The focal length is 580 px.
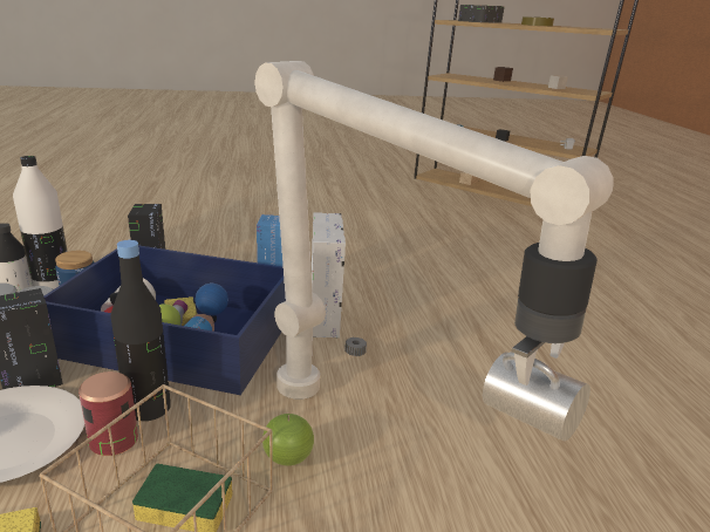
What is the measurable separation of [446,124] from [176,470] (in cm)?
58.1

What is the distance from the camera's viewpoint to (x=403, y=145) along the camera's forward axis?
71.8cm

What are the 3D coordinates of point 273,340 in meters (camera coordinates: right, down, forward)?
(-0.167, 0.152, 1.158)

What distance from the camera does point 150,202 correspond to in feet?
6.299

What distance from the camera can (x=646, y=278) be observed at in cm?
159.3

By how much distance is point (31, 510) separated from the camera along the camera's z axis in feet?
2.301

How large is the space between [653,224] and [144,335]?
176.7cm

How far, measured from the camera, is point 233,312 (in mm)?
1267

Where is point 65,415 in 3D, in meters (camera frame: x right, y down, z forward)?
(-0.474, 0.244, 0.901)

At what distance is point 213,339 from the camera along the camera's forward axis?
37.98 inches

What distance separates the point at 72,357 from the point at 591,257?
2.991 feet

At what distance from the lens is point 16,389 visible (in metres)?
0.935

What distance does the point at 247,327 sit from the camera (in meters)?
0.990

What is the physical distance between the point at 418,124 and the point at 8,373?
0.780 m

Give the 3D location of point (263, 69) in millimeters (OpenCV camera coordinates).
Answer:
(-131, -277, 824)

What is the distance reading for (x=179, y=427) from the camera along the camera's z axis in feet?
2.997
